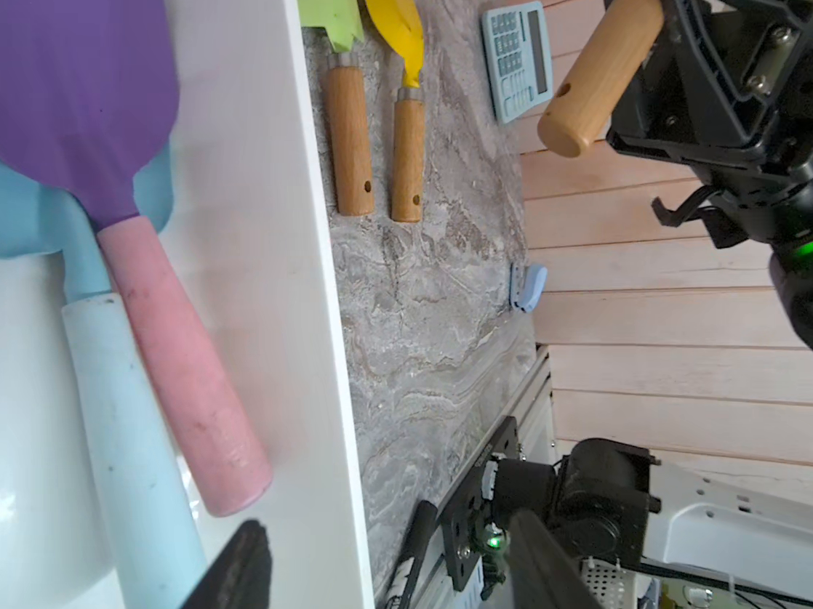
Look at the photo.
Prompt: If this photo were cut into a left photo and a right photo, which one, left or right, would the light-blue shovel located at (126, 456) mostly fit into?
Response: Left.

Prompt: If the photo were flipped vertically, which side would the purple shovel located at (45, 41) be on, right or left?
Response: Left.

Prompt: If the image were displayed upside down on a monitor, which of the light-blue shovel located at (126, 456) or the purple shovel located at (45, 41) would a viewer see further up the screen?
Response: The light-blue shovel.

